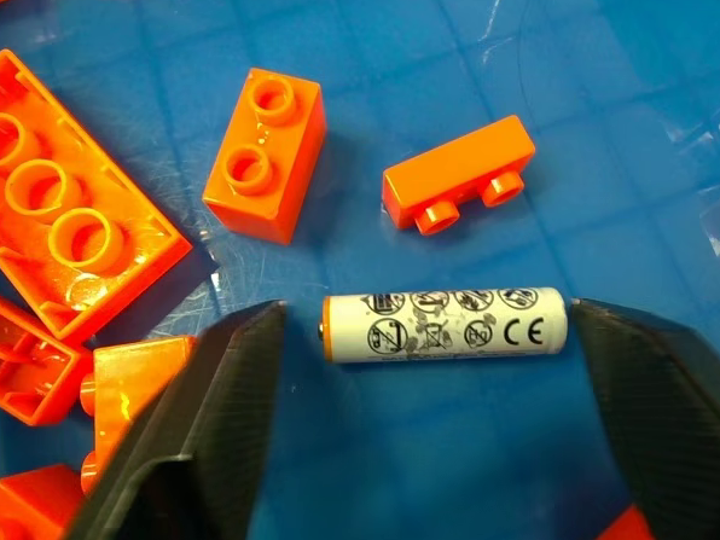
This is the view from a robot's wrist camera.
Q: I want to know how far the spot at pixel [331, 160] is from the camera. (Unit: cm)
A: 11.9 cm.
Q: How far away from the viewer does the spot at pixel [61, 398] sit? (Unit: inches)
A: 3.7 in.
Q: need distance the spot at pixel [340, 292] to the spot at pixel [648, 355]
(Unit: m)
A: 0.062 m.
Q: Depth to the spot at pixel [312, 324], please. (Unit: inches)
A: 4.3 in.
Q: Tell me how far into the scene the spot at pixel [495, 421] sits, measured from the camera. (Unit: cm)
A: 10.3 cm.
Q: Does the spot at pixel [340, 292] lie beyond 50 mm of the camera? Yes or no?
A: Yes.
